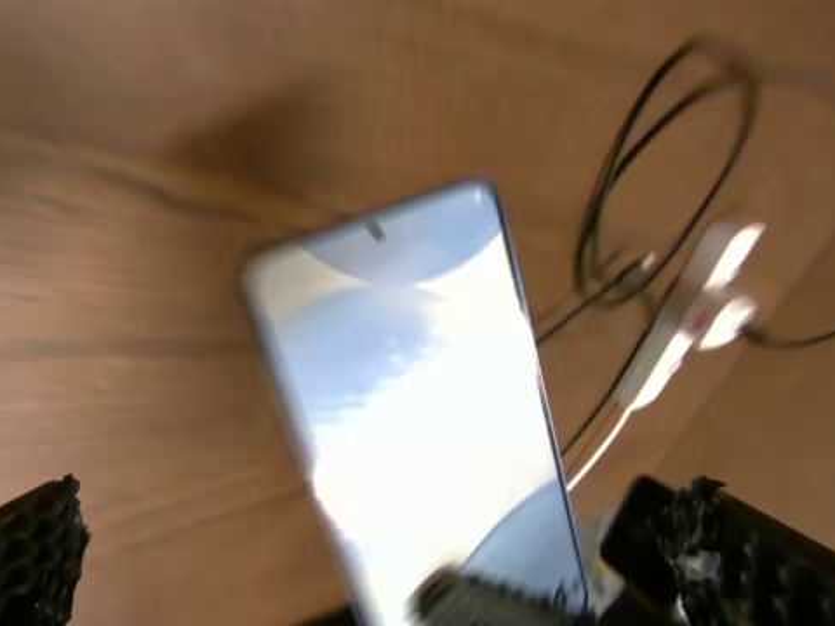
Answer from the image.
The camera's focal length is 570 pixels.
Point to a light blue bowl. not in this picture
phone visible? yes
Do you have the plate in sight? no
